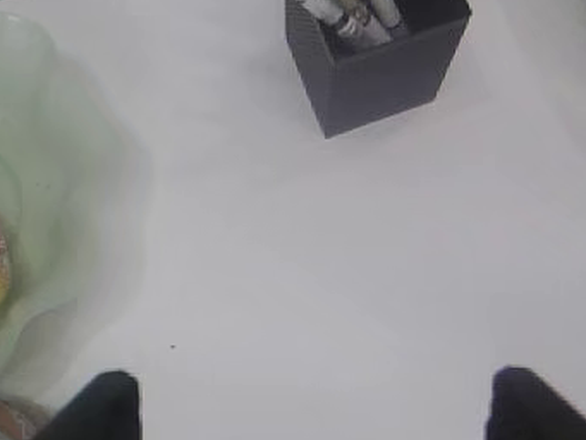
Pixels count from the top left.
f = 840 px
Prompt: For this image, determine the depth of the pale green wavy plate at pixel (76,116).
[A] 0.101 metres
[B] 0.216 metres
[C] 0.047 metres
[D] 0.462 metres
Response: [D]

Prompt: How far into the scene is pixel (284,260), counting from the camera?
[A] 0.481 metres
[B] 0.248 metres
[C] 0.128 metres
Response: [A]

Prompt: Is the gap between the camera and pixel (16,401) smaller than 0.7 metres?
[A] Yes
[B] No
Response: [A]

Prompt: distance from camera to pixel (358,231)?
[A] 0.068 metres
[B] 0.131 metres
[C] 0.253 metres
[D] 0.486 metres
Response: [D]

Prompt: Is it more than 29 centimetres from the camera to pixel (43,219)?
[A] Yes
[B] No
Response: [A]

